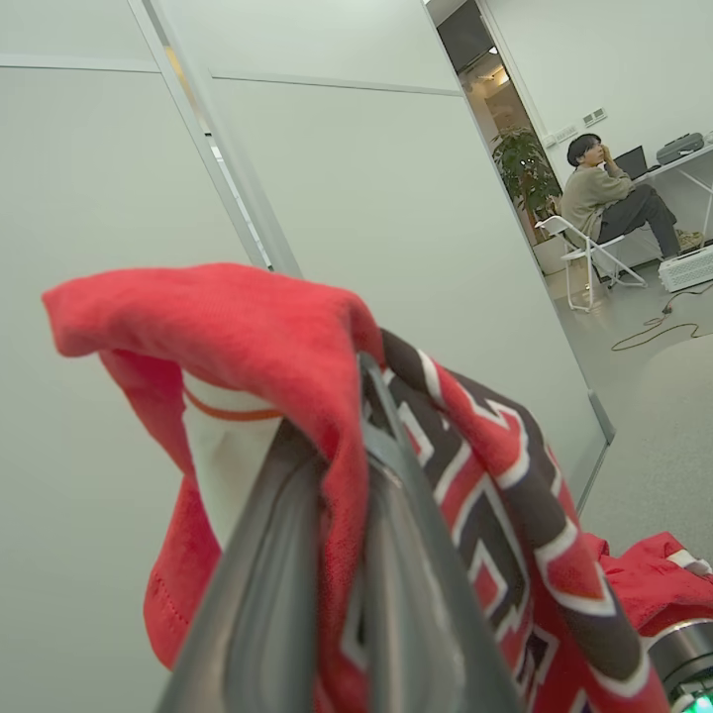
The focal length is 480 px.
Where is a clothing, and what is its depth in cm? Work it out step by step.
Location: (644, 209)
Endpoints: (606, 208), (673, 225)
Size in pixels = sqrt((673 - 606)^2 + (225 - 208)^2) = 69 px
True size: about 41.1 cm
Depth = focal length * true size / size in pixels = 480 * 41.1 / 69 = 285.9 cm
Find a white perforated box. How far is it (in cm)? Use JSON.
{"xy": [692, 268], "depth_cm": 270.1}
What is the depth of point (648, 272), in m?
3.317
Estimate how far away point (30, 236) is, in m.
0.540
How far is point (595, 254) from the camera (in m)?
3.381
